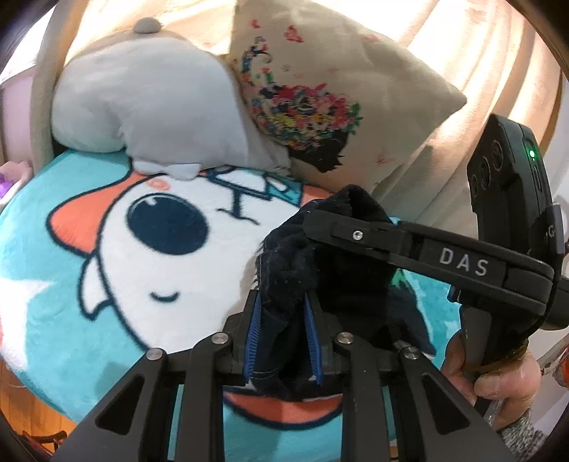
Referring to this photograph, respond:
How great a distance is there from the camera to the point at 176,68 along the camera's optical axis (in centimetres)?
18.8

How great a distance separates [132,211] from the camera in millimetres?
206

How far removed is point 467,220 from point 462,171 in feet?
0.658

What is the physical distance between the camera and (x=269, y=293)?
0.111 metres

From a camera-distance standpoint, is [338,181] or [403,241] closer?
[403,241]

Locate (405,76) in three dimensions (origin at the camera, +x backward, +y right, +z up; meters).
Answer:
(-0.193, 0.162, 0.215)

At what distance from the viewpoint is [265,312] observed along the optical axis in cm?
10.9

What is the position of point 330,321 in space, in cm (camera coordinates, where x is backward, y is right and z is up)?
(-8.8, 2.0, -3.5)

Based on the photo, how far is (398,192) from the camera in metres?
0.438

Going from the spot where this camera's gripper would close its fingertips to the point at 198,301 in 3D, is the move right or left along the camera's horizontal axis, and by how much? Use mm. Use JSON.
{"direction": "left", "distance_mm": 73}

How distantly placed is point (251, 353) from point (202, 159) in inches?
11.02

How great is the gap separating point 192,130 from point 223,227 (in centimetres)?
13.8

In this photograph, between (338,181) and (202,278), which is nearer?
(202,278)

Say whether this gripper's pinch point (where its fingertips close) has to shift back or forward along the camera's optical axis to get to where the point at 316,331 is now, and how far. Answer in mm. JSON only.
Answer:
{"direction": "back", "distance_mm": 50}

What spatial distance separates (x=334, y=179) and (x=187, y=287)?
29.7cm

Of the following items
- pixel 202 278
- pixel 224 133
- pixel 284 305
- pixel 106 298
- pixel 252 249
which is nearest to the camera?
pixel 284 305

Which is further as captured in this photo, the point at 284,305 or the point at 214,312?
the point at 214,312

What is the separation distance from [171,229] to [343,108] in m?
0.258

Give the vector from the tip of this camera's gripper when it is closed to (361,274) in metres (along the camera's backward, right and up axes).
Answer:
(0.003, 0.049, 0.013)

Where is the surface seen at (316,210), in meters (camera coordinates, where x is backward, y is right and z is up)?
(-0.128, 0.020, 0.017)

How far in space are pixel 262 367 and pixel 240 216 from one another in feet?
0.638

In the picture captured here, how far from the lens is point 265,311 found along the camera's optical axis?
10.9 centimetres

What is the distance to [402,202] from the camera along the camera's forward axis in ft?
1.504

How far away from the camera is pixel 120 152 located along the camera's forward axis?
26.0 cm

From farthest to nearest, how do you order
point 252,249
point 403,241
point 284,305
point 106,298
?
point 252,249 → point 106,298 → point 284,305 → point 403,241

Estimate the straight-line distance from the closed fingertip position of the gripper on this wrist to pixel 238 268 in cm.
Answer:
9.7

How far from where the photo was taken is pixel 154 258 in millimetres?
183
